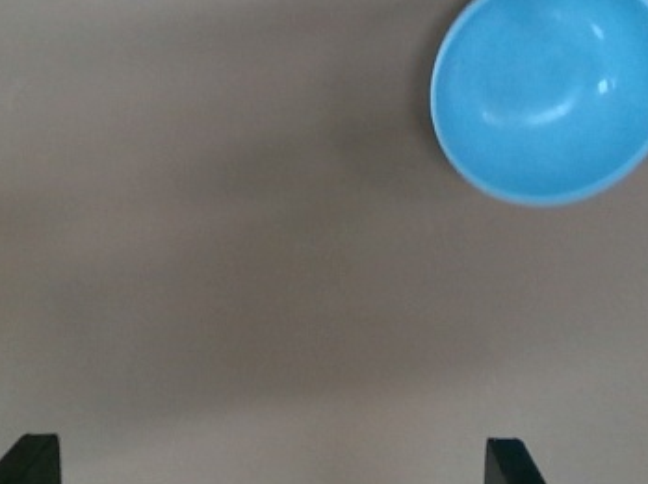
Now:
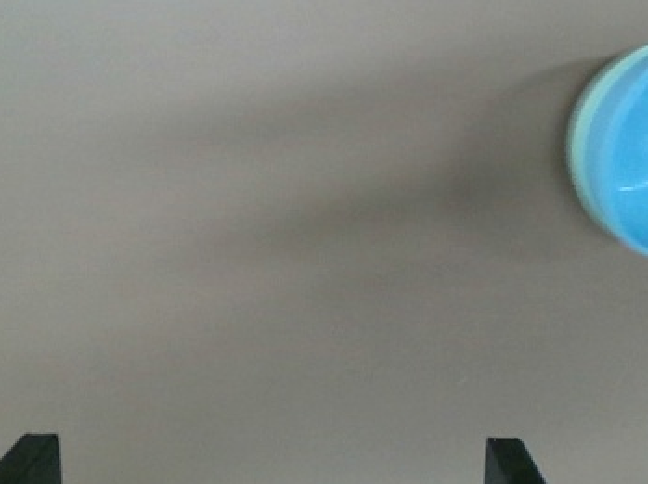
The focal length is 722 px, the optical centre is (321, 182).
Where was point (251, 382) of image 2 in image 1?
[605, 260]
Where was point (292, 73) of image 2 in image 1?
out of view
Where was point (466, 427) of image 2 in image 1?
out of view
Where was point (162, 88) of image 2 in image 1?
out of view
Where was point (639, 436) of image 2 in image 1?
out of view
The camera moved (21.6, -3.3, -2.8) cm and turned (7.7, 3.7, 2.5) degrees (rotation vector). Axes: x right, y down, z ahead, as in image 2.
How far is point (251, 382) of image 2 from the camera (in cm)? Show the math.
In image 1: (605, 260)
Lens distortion: small
Corrected for the turn = (605, 260) rotated by (-7.7, -3.7, -2.5) degrees = (563, 346)
Shift in x = 563 - 251 = 312 px
Pixels from centre = 563 - 321 = 242 px
Depth = (focal length × move right - pixels from centre × move ahead) / shift = (722 × 21.6 - 242 × (-2.8)) / 312 = (15595.2 - (-677.6)) / 312 = 16272.8 / 312 = 52.2 cm
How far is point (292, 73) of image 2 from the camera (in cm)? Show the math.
In image 1: out of view, so can't triangulate
Estimated depth ≈ 45.6 cm
